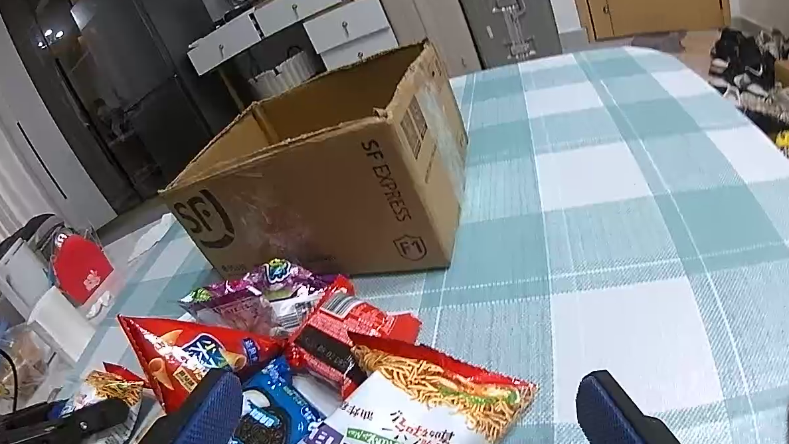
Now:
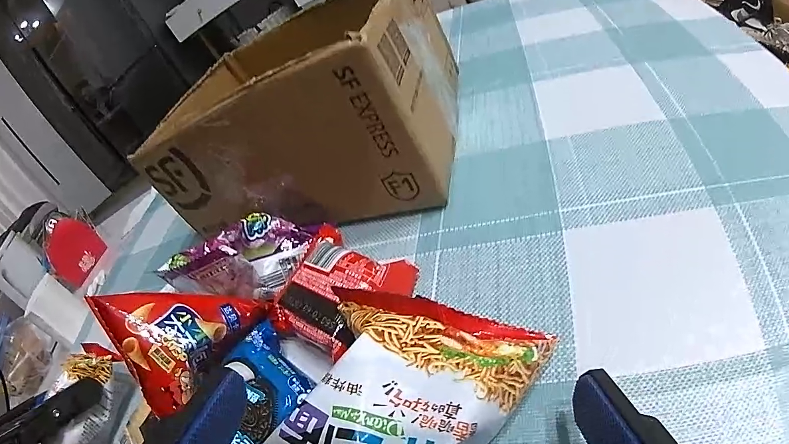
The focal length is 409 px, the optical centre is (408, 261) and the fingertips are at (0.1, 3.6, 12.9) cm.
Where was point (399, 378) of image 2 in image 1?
[404, 409]
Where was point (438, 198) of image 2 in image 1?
[442, 260]
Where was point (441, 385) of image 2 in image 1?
[438, 417]
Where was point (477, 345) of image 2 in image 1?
[469, 387]
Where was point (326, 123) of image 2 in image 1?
[350, 187]
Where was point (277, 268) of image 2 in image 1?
[293, 310]
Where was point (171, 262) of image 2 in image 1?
[195, 294]
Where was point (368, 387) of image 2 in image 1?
[378, 414]
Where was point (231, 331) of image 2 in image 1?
[251, 362]
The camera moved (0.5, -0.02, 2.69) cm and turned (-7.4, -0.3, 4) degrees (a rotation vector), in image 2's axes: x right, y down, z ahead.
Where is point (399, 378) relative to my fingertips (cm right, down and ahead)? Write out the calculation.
In image 1: (404, 409)
Lens distortion: too large to triangulate
Depth ~ 11.4 cm
Right of the camera = (x - centre x) * depth / focal length = (399 - 408) * 11.4 / 409 = -0.3 cm
Down from the camera = (y - centre y) * depth / focal length = (378 - 261) * 11.4 / 409 = 3.3 cm
From the fingertips = (right, down, depth) - fingertips = (-0.3, 3.3, 11.4) - (0.1, 3.6, 12.9) = (-0.4, -0.3, -1.5) cm
Would the fingertips close on that exact spot? yes
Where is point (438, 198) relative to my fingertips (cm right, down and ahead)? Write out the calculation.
In image 1: (442, 260)
Lens distortion: small
Corrected for the turn = (442, 260) rotated by (7.4, 0.3, -4) degrees = (442, 204)
Disparity in y = 204 - 198 = 6 px, too small to triangulate
Depth ~ 21.6 cm
Right of the camera = (x - centre x) * depth / focal length = (438 - 408) * 21.6 / 409 = 1.6 cm
Down from the camera = (y - centre y) * depth / focal length = (198 - 261) * 21.6 / 409 = -3.3 cm
From the fingertips = (right, down, depth) - fingertips = (1.6, -3.3, 21.6) - (0.1, 3.6, 12.9) = (1.5, -6.9, 8.7) cm
Would the fingertips close on that exact spot? no
